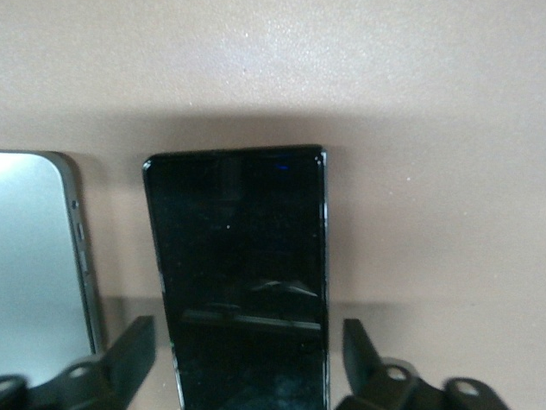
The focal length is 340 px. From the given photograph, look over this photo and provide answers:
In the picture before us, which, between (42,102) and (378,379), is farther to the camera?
(42,102)

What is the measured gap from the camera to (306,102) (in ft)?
0.418

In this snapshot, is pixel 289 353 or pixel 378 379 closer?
pixel 378 379

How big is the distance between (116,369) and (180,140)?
86mm

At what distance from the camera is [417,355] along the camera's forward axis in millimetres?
157

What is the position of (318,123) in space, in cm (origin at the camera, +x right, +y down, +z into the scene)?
(1.8, -3.1, 12.9)

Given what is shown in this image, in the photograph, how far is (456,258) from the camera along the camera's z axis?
143 mm

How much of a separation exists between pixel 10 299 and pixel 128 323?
0.051 metres

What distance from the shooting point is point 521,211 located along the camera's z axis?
0.446ft

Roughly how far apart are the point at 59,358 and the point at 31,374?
18 mm

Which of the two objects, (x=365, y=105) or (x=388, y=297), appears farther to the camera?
(x=388, y=297)

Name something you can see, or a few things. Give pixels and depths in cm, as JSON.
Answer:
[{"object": "laptop", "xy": [36, 256], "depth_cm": 14.1}, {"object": "slim black glossy rectangular phone", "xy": [238, 283], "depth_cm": 13.5}]

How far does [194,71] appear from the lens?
0.126 m

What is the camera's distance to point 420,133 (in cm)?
12.9

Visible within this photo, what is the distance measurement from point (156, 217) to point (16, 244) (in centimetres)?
6.4

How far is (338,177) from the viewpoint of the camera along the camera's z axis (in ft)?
0.443

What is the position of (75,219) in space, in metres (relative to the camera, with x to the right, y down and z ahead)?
(-0.083, 0.006, 0.139)

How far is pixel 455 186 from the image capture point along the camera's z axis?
134 mm
